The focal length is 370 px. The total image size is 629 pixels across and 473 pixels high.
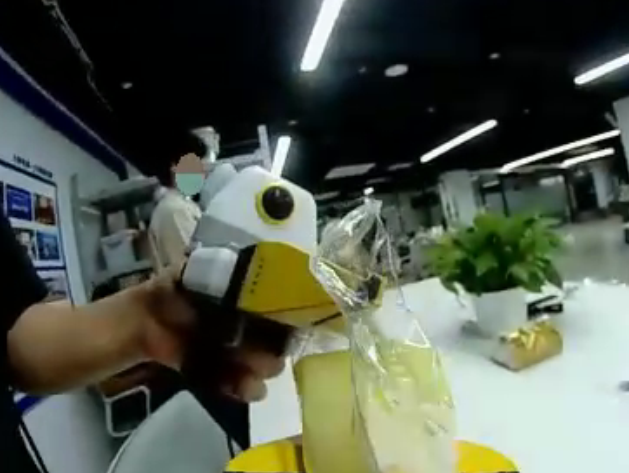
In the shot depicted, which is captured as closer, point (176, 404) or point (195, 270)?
point (195, 270)

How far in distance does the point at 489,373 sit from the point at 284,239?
0.63m

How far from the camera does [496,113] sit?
4.32 metres

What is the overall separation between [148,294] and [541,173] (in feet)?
18.59

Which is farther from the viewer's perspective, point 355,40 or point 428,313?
point 355,40

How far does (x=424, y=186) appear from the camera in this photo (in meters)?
5.23

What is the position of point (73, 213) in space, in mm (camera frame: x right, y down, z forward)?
(-1974, -245, 2533)

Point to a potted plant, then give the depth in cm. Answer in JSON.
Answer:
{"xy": [499, 258], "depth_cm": 78.4}

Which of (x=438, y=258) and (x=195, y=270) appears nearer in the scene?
(x=195, y=270)

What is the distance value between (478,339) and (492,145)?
16.387ft

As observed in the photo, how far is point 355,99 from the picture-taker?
3848 mm

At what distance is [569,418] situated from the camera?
395 mm

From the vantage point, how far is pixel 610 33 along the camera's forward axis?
2260 millimetres

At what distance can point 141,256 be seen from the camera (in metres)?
2.61

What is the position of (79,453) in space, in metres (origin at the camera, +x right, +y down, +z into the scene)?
(-1.442, 1.167, 1.538)

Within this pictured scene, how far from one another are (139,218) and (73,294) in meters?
1.23

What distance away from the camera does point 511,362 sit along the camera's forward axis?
624 millimetres

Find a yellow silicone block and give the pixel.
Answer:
(334, 456)

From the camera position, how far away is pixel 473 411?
523 millimetres

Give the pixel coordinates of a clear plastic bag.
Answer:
[384, 440]
